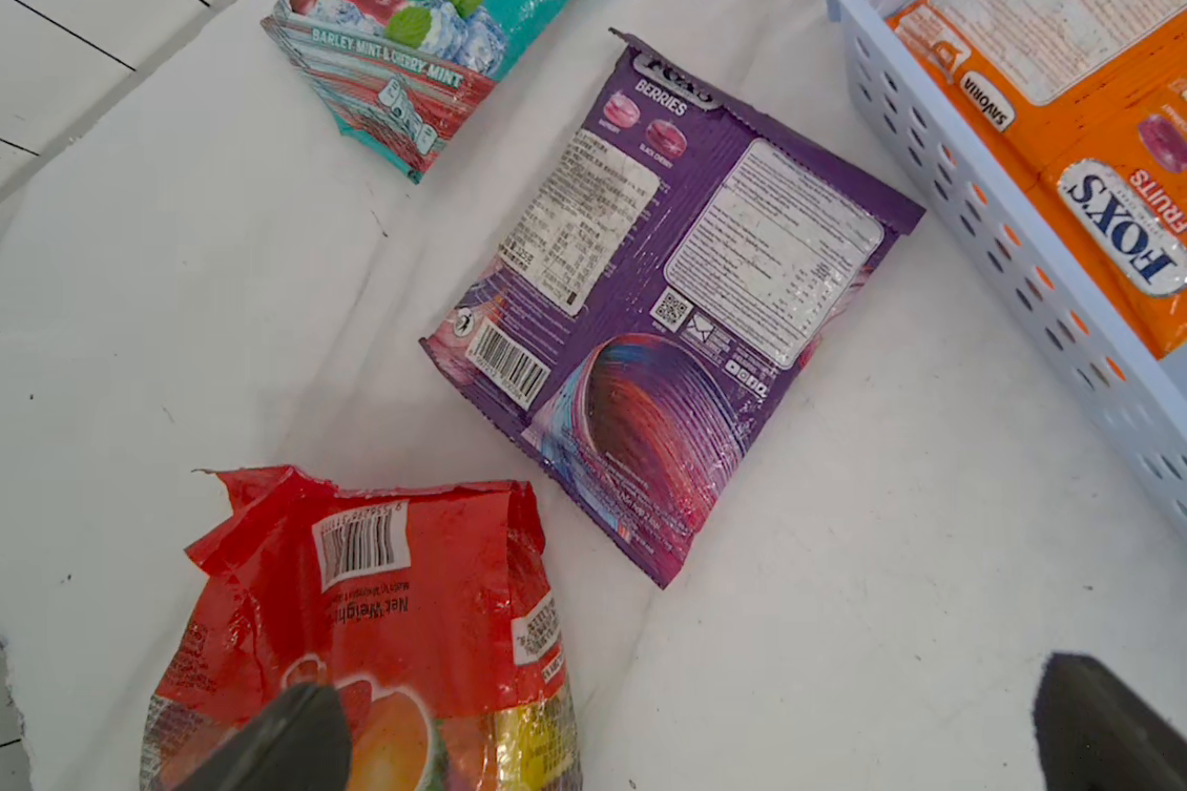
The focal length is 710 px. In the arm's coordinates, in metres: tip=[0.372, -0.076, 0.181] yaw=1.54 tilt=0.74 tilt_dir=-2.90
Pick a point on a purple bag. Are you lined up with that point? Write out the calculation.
Purple bag: pixel (674, 286)
Going straight down, the gripper lands at: (760, 574)
Gap right in the image ≈ -0.025 m
Gap up in the image ≈ 0.094 m
Image right, in the arm's axes = (cos(yaw), sin(yaw)) = (cos(1.54), sin(1.54)) = (0.031, 1.000)
Image up, in the arm's axes = (-sin(yaw), cos(yaw)) = (-1.000, 0.031)
Move = gap right × image right + gap up × image up = -0.025 × (0.031, 1.000) + 0.094 × (-1.000, 0.031) = (-0.095, -0.022) m
New position = tip + move = (0.372, -0.076) + (-0.095, -0.022) = (0.277, -0.098) m
Distance to move = √((-0.095)² + (-0.022)²) = 0.098 m
Lined up (within 0.02 m)? 0.098 ≥ 0.02, so no
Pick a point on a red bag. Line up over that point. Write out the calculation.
Red bag: pixel (412, 622)
Going straight down, the gripper lands at: (760, 574)
Gap right in the image ≈ -0.108 m
Gap up in the image ≈ -0.011 m
Image right, in the arm's axes = (cos(yaw), sin(yaw)) = (cos(1.54), sin(1.54)) = (0.031, 1.000)
Image up, in the arm's axes = (-sin(yaw), cos(yaw)) = (-1.000, 0.031)
Move = gap right × image right + gap up × image up = -0.108 × (0.031, 1.000) + (-0.011) × (-1.000, 0.031) = (0.008, -0.108) m
New position = tip + move = (0.372, -0.076) + (0.008, -0.108) = (0.380, -0.184) m
Distance to move = √(0.008² + (-0.108)²) = 0.108 m
Lined up before the move (within 0.02 m)? 0.108 ≥ 0.02, so no
